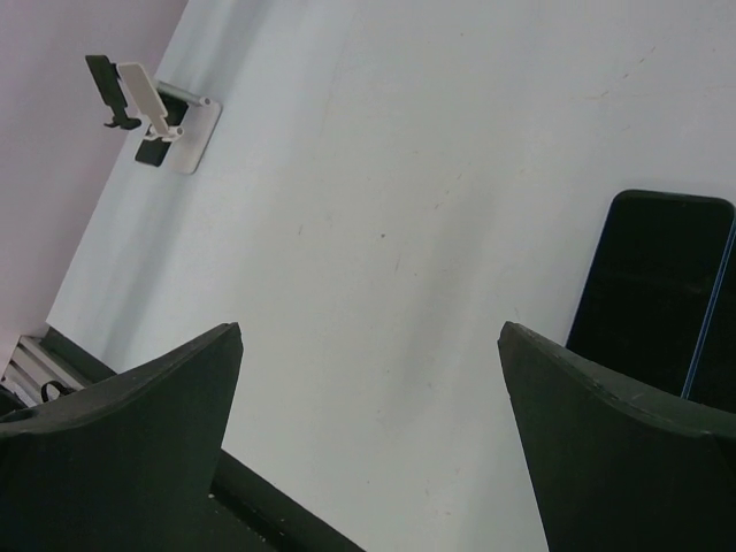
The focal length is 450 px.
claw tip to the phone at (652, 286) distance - 22.9 centimeters
